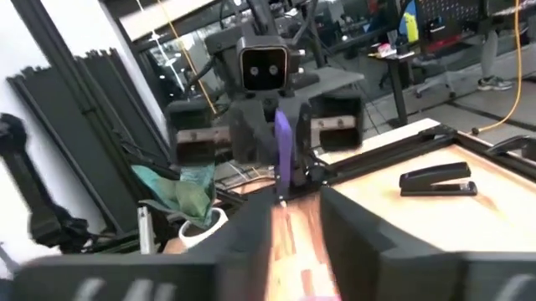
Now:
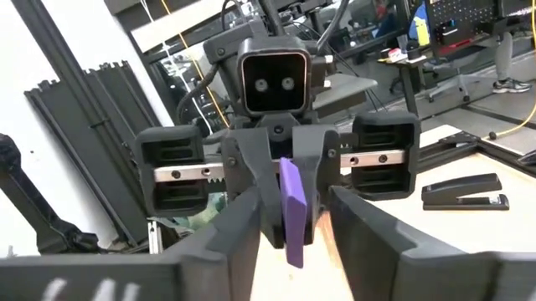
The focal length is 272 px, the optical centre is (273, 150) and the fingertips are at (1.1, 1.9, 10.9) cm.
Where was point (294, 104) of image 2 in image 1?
[278, 84]
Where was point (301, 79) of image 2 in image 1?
[282, 67]
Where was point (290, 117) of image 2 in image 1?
[276, 94]
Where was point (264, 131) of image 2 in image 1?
[258, 103]
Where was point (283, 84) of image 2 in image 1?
[270, 70]
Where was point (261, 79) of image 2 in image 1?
[254, 66]
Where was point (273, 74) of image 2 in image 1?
[262, 63]
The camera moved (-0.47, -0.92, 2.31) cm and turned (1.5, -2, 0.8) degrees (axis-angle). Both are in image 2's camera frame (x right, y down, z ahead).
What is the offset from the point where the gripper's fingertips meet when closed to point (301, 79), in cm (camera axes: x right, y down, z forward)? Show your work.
Match in image 1: (282, 67)
Lens distortion: small, but the shift is too small to rely on once the turn is undone
Depth by eye ≈ 17.3 cm
Right of the camera = (x - centre x) * depth / focal length = (301 - 273) * 17.3 / 272 = 1.8 cm
Down from the camera = (y - centre y) * depth / focal length = (79 - 150) * 17.3 / 272 = -4.5 cm
Offset = (right, down, depth) - fingertips = (1.8, -4.5, 17.3) - (1.1, 1.9, 10.9) = (0.7, -6.4, 6.4) cm
Between the fingers? no
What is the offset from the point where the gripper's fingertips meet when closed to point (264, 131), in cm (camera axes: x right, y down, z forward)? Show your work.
Match in image 1: (258, 103)
Lens distortion: too large to triangulate
Depth by eye ≈ 16.3 cm
Right of the camera = (x - centre x) * depth / focal length = (264 - 273) * 16.3 / 272 = -0.5 cm
Down from the camera = (y - centre y) * depth / focal length = (131 - 150) * 16.3 / 272 = -1.1 cm
Offset = (right, down, depth) - fingertips = (-0.5, -1.1, 16.3) - (1.1, 1.9, 10.9) = (-1.6, -3.0, 5.4) cm
Between the fingers? no
